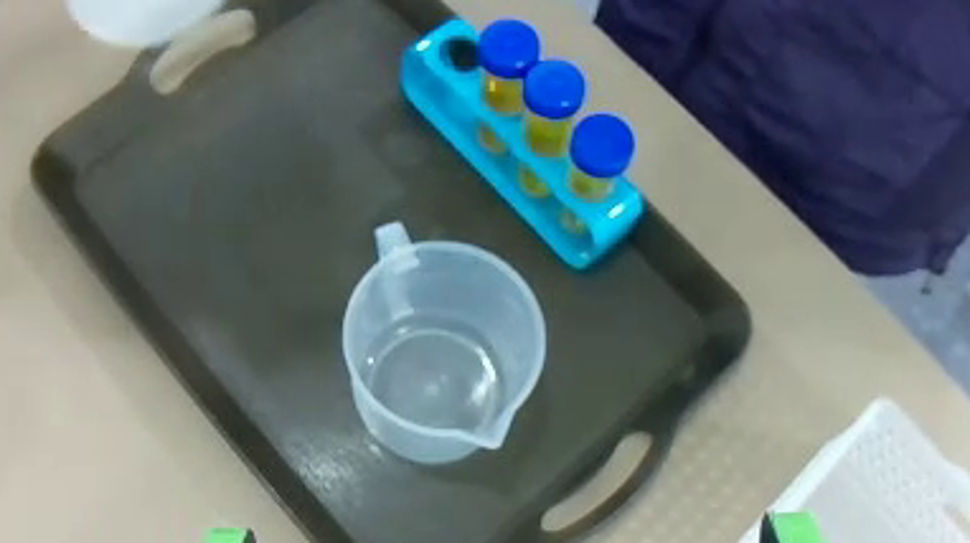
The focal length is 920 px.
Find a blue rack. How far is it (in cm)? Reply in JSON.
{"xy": [448, 92], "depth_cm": 55.4}
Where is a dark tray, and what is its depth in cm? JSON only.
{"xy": [227, 199], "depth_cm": 56.3}
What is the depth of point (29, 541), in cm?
47.9
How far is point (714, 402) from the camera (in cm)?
55.8
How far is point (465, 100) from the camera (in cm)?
54.4
